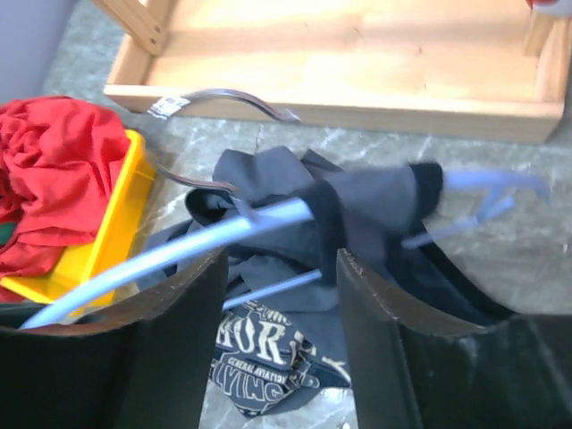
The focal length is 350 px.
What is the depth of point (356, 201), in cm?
18.3
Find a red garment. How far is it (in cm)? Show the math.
Location: (64, 145)
Opposite edges: (64, 96), (64, 248)
Size in the image = 248 - 96 = 152 px
True size ~ 21.5 cm
Distance = focal length * true size / size in the image = 350 * 21.5 / 152 = 49.5 cm
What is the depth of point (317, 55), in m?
0.455
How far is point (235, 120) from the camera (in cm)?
48.3
